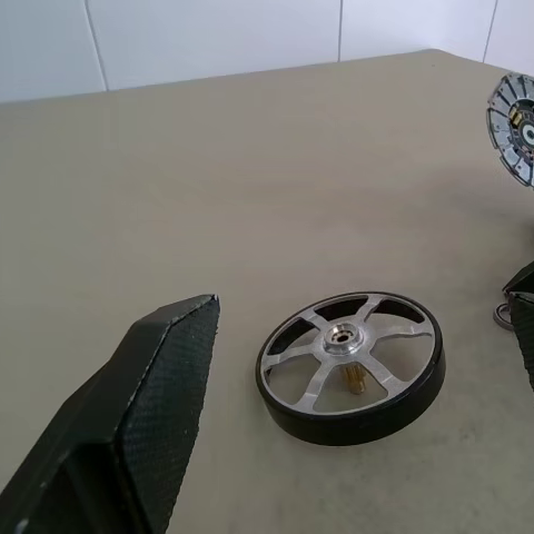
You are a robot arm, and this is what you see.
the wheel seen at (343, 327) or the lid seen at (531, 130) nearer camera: the wheel
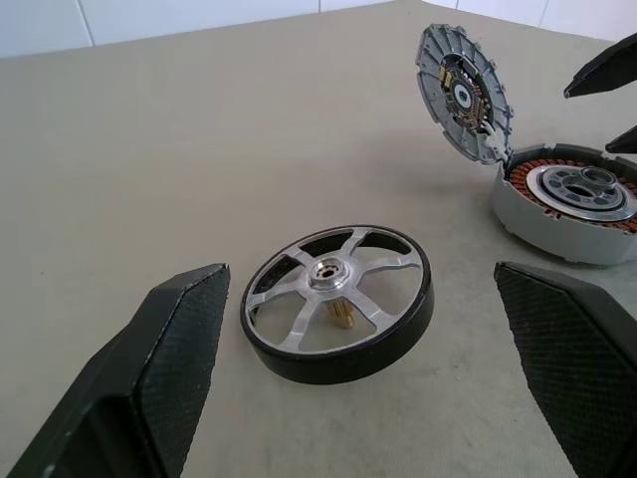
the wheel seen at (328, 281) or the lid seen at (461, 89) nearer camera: the wheel
